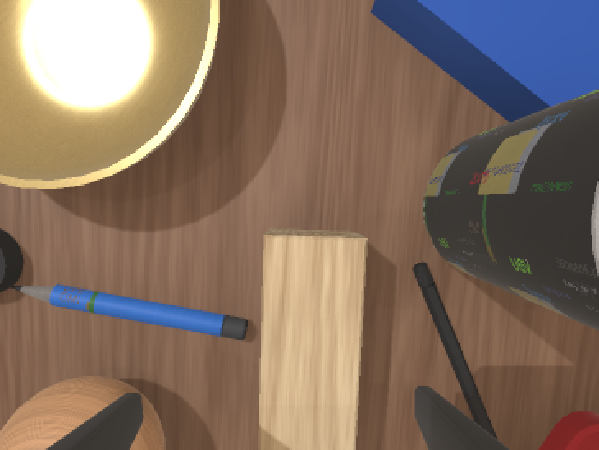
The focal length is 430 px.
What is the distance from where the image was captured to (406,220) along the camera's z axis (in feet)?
0.656

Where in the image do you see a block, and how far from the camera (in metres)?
[310,352], 0.162 metres

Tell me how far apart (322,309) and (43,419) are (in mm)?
112

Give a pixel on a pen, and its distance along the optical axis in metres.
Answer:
[138,311], 0.192 metres

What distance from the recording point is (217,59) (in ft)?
0.644

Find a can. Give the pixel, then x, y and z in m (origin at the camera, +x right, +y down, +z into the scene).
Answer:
(596, 209), at (0.056, -0.003, 0.082)

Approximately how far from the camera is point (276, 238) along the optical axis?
16.0 centimetres

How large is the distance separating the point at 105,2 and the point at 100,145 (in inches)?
2.45

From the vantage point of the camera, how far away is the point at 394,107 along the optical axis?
197mm

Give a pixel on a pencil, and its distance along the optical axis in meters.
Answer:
[452, 345], 0.196 meters

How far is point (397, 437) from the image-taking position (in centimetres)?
20.6

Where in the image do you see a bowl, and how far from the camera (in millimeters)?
[43,51], 192 millimeters

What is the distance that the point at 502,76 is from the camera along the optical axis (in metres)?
0.169

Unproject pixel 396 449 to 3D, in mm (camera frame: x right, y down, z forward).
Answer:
(49, 113, 206)

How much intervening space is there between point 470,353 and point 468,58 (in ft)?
0.433

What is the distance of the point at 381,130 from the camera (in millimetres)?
198

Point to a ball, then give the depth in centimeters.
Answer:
(64, 416), 15.3 centimeters

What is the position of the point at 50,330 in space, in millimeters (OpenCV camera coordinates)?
(-122, 52, 203)

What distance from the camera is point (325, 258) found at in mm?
160
